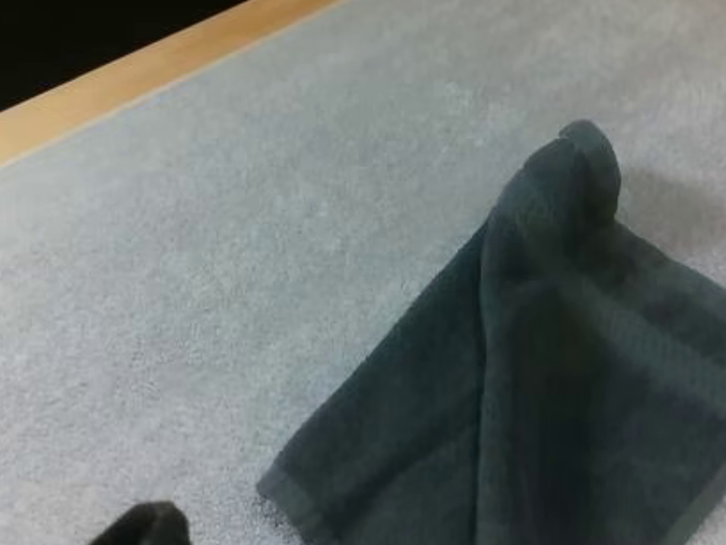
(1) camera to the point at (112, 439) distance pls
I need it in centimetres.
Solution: 52.0 cm
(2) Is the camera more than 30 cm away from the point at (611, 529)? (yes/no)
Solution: yes
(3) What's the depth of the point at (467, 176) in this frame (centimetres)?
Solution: 62.4 cm
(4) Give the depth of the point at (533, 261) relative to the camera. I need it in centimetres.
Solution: 53.7 cm
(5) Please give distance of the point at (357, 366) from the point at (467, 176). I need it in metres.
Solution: 0.155 m
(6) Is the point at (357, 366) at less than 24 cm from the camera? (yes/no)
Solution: no
